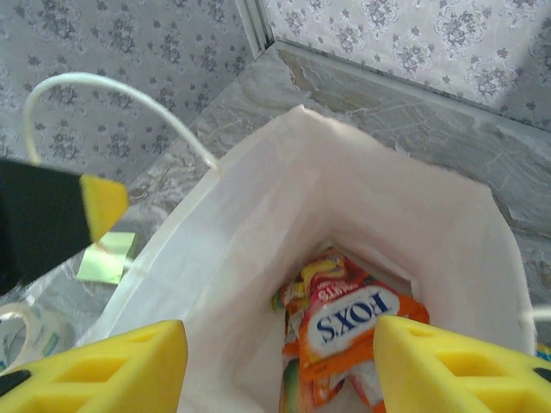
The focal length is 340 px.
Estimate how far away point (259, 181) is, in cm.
22.9
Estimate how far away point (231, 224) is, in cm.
22.8
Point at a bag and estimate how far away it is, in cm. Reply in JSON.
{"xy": [308, 181], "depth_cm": 26.5}
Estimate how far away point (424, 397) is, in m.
0.06
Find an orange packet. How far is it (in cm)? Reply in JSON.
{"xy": [347, 298], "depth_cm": 31.3}
